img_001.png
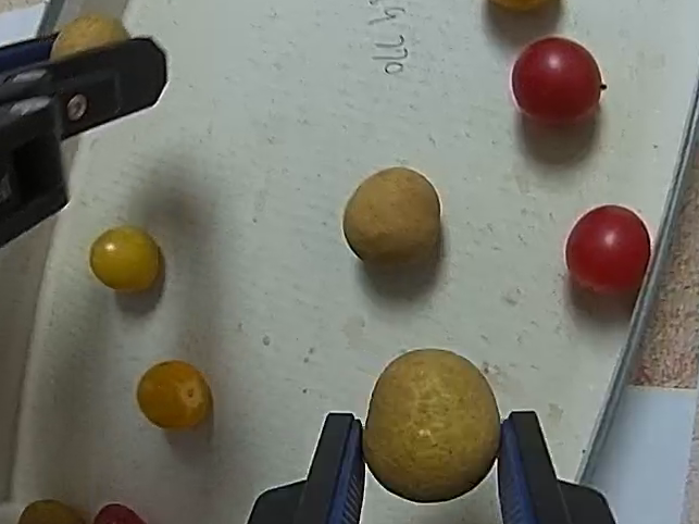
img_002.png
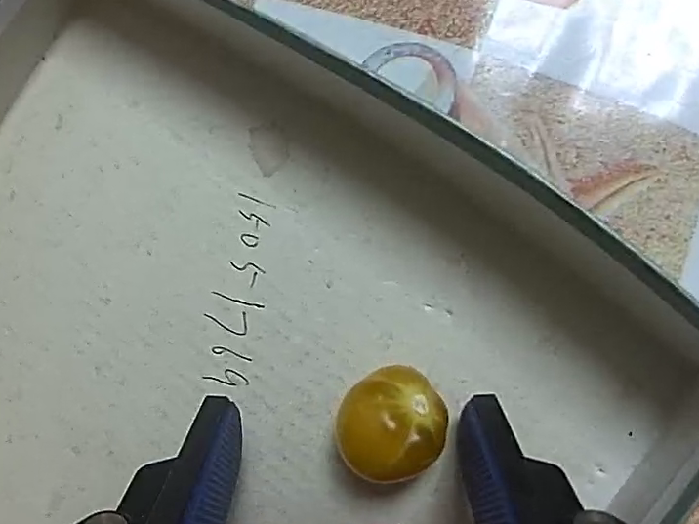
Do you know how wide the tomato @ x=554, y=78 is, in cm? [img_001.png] 2.3
